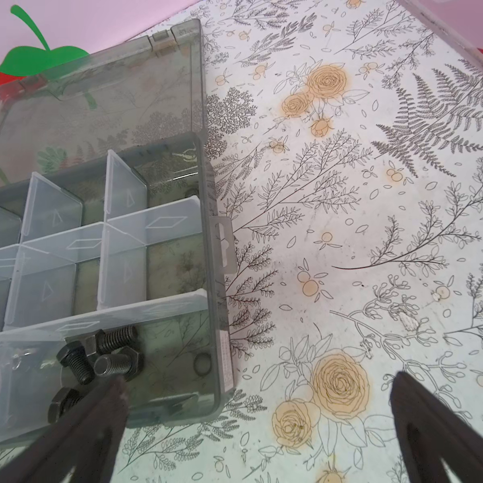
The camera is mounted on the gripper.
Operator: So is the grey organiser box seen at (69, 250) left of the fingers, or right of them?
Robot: Left.
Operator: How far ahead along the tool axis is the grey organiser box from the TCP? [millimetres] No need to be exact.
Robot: 140 mm.
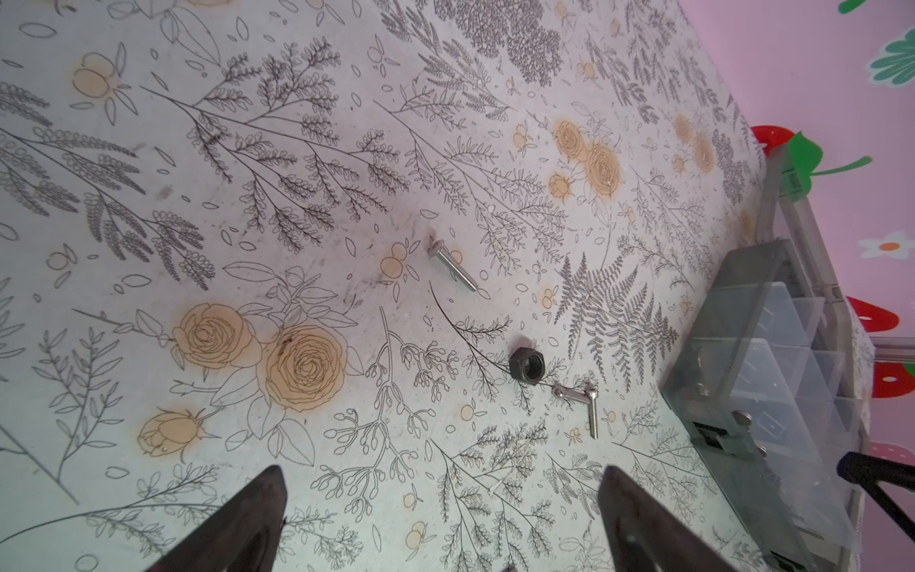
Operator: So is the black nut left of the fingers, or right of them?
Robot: Right.
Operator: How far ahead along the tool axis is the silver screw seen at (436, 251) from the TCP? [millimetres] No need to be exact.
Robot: 114 mm.
